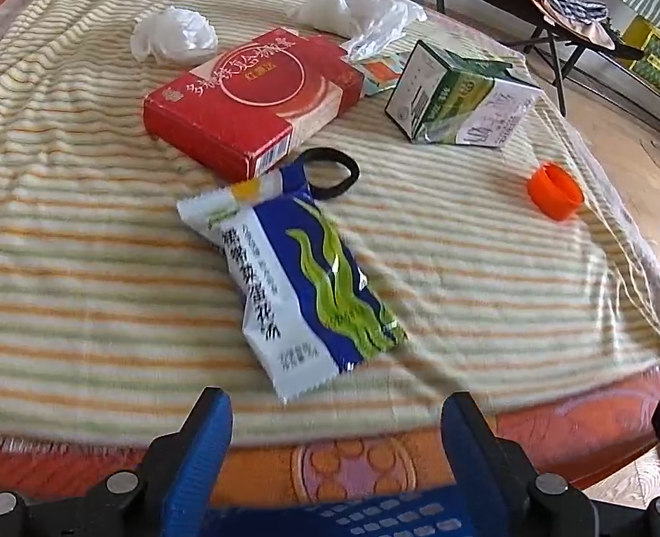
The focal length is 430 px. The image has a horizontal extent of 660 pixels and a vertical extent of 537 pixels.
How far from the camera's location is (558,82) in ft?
4.179

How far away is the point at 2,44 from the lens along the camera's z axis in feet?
0.744

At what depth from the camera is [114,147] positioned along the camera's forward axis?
0.204 metres

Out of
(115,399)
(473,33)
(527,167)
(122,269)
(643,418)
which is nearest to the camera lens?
(115,399)

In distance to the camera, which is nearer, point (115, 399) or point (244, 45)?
point (115, 399)

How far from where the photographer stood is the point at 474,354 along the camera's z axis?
208 mm

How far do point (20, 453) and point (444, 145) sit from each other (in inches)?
12.50

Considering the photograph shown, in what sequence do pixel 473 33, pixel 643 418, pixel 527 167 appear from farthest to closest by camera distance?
pixel 473 33 > pixel 527 167 > pixel 643 418

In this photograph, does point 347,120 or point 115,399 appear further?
point 347,120

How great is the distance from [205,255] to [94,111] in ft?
0.403

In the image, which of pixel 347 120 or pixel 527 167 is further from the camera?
pixel 527 167

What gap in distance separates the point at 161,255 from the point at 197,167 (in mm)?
56

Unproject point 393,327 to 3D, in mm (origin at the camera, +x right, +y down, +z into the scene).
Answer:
(29, 27, 193)

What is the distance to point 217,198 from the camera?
7.47 inches

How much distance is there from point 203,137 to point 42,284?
0.341 feet

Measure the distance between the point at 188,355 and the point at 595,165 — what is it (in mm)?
487

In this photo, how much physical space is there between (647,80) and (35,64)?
2.401m

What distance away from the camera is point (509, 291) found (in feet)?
0.795

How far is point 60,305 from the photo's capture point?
0.154 m

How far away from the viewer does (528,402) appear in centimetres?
20.2

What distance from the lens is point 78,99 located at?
0.215 metres

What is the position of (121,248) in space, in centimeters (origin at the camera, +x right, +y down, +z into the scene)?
(-9.2, -1.0, 17.6)

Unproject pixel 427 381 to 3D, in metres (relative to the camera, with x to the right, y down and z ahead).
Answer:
(0.045, 0.052, 0.190)
